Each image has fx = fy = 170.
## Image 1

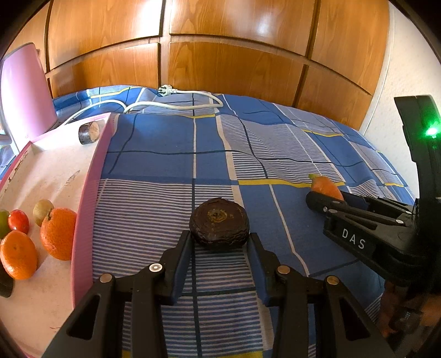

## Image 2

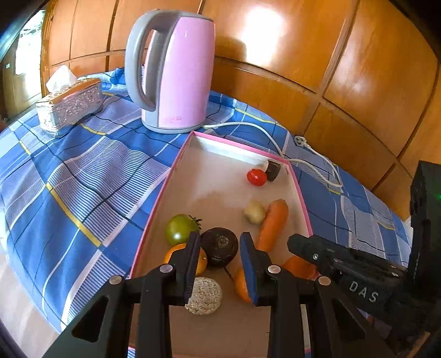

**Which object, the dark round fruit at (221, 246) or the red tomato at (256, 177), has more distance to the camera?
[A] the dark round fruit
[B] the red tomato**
[B]

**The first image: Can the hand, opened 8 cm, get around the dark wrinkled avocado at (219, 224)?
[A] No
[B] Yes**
[B]

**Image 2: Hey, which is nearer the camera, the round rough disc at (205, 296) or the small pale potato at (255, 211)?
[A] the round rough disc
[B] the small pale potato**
[A]

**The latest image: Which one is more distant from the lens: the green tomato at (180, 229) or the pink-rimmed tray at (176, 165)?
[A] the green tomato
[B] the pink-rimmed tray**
[B]

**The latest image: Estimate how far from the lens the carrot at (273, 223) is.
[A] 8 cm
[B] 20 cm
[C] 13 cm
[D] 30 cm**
[B]

